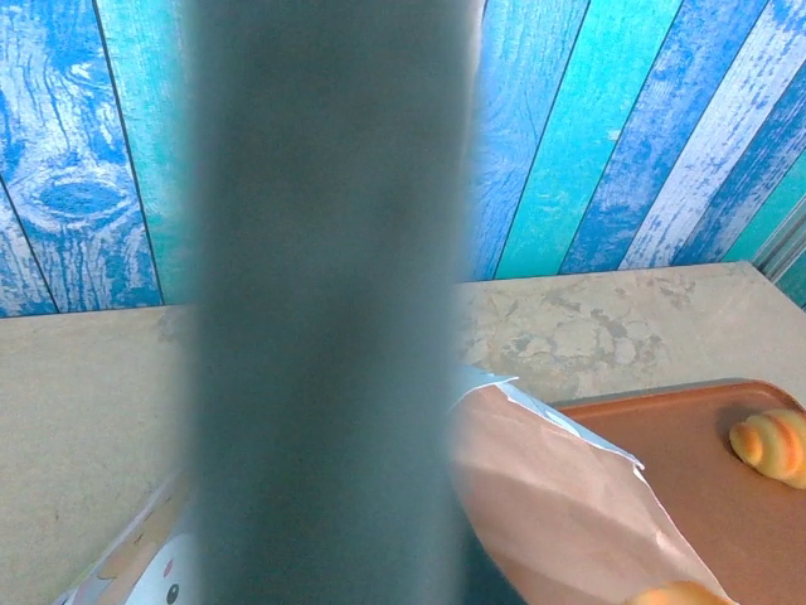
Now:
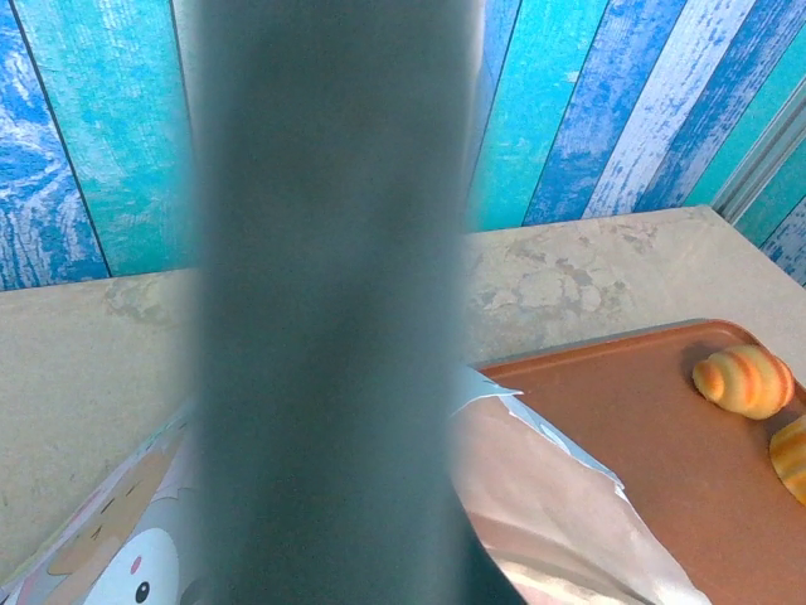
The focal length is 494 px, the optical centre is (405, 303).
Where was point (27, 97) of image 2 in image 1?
[110, 141]
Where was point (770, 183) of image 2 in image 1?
out of view
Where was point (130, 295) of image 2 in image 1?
[180, 323]
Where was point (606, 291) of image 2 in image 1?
[641, 345]
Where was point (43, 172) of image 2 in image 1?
[115, 207]
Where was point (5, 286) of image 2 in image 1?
[69, 308]
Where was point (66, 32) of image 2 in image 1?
[150, 86]
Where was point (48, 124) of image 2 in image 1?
[125, 165]
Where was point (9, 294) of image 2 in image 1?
[72, 316]
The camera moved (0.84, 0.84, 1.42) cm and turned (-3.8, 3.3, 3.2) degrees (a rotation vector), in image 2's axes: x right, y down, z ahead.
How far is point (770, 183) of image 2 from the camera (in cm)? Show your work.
Match in image 1: out of view, so can't triangulate
Depth ≈ 70.2 cm
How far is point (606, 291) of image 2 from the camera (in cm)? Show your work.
Match in image 1: (641, 345)
Lens distortion: small
With the camera's turn undone = (641, 345) rotated by (3.8, -3.3, -3.2) degrees = (607, 299)
Shift in y = 299 − 291 = 8 px, too small to triangulate
Depth ≈ 55.6 cm
